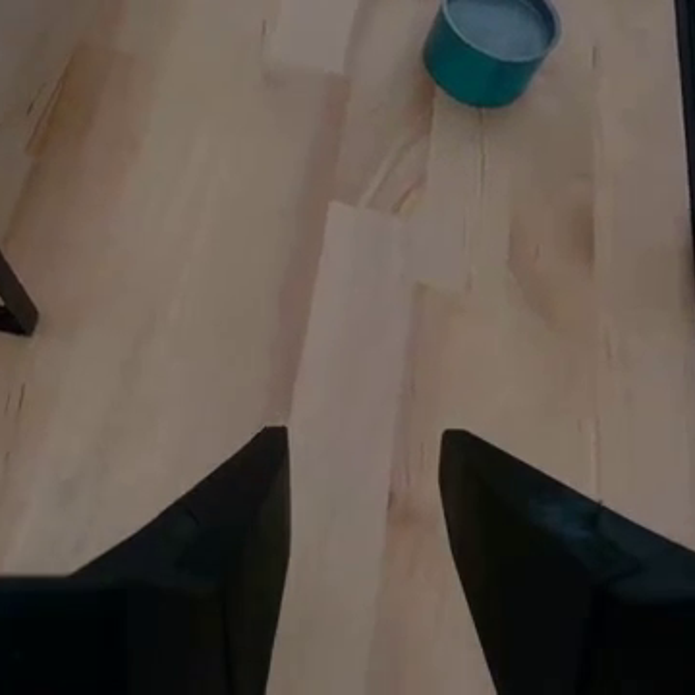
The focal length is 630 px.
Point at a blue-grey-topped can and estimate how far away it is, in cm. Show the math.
Location: (491, 41)
Edge pixels: (423, 54), (545, 54)
Apparent size = 545 - 423 = 122 px
Real size ≈ 6.2 cm
Depth = focal length * real size / apparent size = 630 * 6.2 / 122 = 32.0 cm
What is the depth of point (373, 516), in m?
0.255
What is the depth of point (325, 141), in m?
0.316
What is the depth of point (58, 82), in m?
0.303
